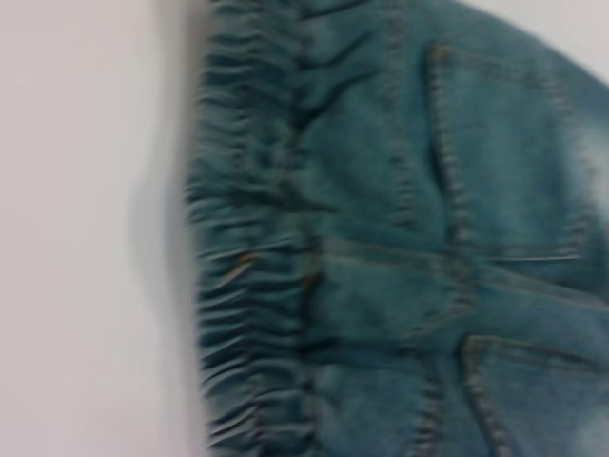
Q1. How much distance separates the camera from point x=29, y=248?
A1. The z-distance from the camera to point x=29, y=248 is 190 mm.

Q2. Point x=35, y=34 — depth?
A2. The distance from the camera to point x=35, y=34 comes out to 206 mm.

Q3. Point x=182, y=91: less than 130 mm from camera?
A3. No

Q4. Point x=29, y=248 is how far from point x=182, y=91?
A4. Between point x=182, y=91 and point x=29, y=248, the distance is 87 mm.

